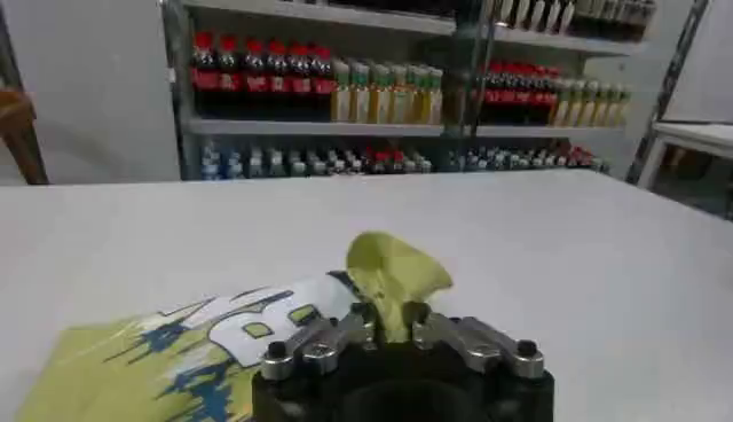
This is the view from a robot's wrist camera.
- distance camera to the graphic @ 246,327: 28.6 cm
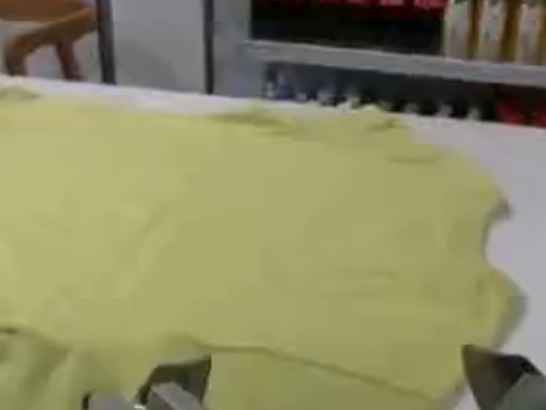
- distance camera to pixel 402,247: 40.4 cm
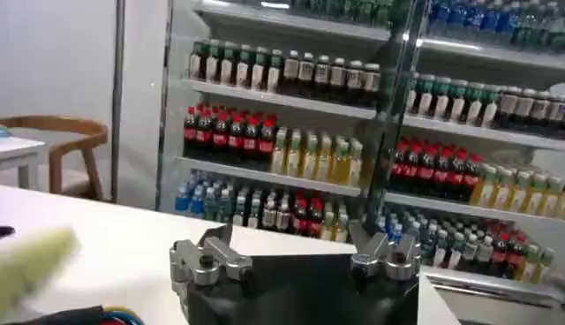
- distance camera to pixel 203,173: 163.5 cm
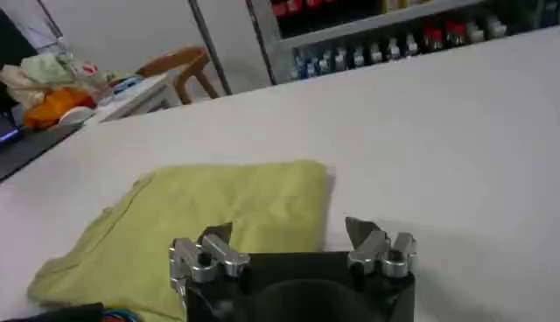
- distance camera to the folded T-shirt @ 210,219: 31.6 cm
